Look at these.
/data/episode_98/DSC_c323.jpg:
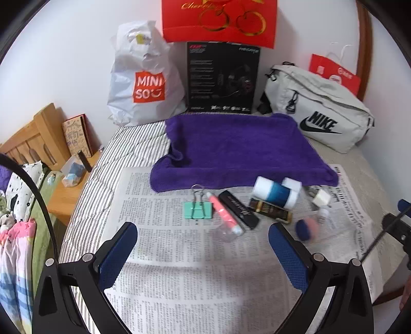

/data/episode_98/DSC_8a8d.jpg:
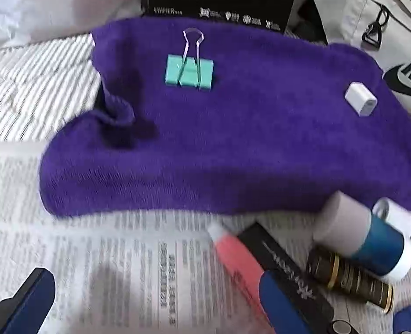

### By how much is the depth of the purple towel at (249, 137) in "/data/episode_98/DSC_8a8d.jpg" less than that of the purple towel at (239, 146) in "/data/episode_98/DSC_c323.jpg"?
5.5 in.

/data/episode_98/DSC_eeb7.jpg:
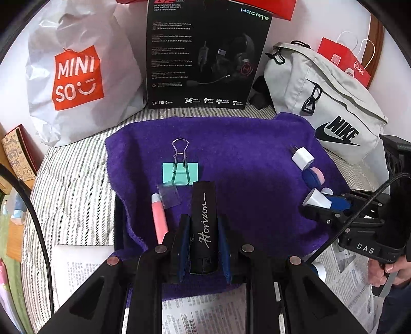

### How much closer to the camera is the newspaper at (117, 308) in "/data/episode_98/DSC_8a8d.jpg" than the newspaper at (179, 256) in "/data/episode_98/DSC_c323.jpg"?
3.0 in.

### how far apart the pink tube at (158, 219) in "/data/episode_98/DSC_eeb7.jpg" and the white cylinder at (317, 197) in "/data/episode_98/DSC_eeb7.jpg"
7.3 in.

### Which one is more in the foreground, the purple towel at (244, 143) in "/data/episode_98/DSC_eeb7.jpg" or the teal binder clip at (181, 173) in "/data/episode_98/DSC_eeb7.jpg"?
The teal binder clip.

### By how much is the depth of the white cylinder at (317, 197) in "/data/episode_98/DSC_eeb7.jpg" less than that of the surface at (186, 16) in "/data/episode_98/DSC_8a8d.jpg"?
7.7 in.

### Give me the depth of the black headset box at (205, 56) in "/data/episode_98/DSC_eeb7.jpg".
8.4 in.

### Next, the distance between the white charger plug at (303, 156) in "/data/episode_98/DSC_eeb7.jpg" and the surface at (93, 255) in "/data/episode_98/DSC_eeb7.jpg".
12.6 in.

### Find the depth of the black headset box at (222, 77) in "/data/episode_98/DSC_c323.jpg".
15.4 in.

